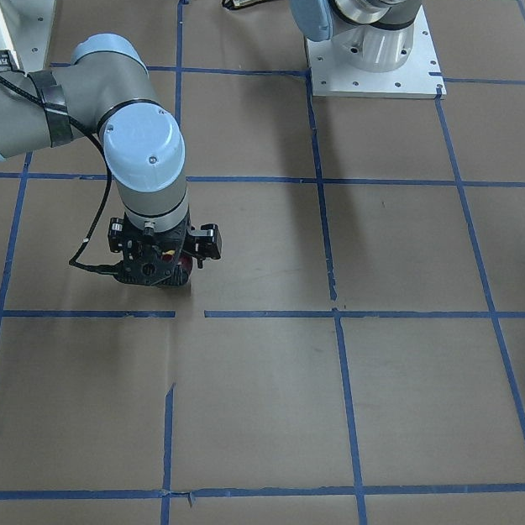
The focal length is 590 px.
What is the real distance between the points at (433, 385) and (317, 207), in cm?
31.8
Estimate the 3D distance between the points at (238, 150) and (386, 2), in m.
0.326
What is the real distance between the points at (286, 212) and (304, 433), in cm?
34.2
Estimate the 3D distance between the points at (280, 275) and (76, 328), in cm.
31.0
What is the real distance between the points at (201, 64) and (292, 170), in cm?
28.5
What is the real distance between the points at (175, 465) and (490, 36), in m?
1.011
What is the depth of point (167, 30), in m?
1.142
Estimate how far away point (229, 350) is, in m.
0.830
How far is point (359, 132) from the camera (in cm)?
103.9
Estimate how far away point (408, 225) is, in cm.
94.7
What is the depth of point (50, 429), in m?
0.767
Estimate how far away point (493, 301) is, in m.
0.887
